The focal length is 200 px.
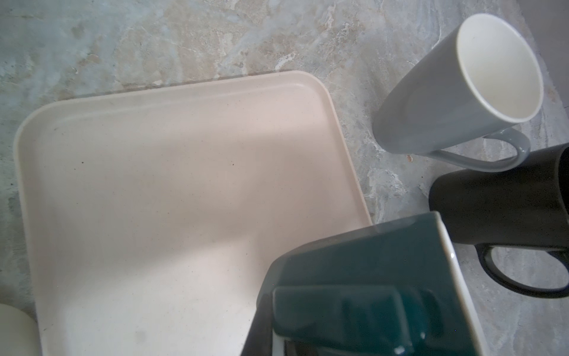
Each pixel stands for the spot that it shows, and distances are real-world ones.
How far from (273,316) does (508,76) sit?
234mm

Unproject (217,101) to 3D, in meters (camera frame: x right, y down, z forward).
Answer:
(-0.058, -0.077, 0.193)

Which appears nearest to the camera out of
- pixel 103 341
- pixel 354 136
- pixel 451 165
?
pixel 103 341

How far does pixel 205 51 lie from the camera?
0.202 meters

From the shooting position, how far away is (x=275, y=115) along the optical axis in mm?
204

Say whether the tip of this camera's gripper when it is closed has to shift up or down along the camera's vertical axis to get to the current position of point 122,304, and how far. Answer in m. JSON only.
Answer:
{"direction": "down", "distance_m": 0.033}

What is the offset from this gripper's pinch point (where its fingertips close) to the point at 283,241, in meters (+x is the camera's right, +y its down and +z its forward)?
(0.006, -0.003, 0.089)

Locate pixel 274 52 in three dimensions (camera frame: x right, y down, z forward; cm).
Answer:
(-0.2, -13.9, 22.0)

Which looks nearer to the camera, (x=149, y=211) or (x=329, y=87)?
(x=149, y=211)

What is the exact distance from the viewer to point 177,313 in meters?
0.157

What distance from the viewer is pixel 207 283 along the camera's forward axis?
165 mm

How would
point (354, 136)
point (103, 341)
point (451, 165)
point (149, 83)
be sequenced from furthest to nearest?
point (451, 165), point (354, 136), point (149, 83), point (103, 341)

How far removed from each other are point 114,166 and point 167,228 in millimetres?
65

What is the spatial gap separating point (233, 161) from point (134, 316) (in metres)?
0.137

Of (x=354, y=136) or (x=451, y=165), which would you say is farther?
(x=451, y=165)

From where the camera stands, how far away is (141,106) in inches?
6.97

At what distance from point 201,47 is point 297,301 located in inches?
9.09

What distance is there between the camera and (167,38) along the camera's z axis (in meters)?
0.195

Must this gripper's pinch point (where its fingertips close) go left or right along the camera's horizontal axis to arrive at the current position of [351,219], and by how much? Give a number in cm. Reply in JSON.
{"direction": "right", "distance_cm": 7.7}

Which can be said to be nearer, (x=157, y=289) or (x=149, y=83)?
(x=157, y=289)

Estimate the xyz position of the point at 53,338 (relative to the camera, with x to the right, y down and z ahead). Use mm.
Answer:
(-156, 99, 138)

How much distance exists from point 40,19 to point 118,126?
0.371 ft

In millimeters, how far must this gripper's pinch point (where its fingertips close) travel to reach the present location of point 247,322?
94

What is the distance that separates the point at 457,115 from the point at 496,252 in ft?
0.662

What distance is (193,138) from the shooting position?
0.597ft

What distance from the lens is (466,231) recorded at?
210 millimetres

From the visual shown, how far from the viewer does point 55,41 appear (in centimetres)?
17.3
